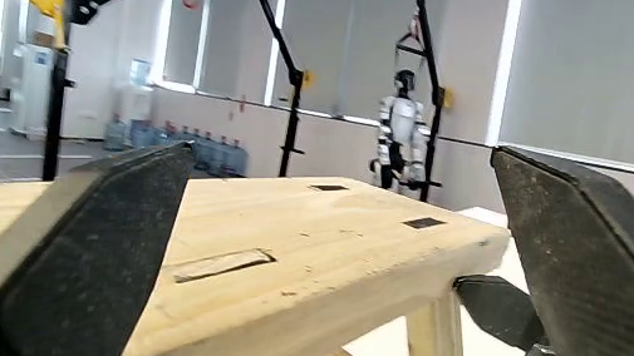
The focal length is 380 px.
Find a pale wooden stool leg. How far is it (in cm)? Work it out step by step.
Location: (435, 324)
Edges: (409, 347), (461, 343)
Apparent size = sqrt((461 - 409)^2 + (347 - 343)^2) = 52 px
Real size ≈ 3.2 cm
Depth = focal length * real size / apparent size = 380 * 3.2 / 52 = 23.4 cm
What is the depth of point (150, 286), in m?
0.08
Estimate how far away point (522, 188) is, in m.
0.08
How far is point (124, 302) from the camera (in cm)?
6.7
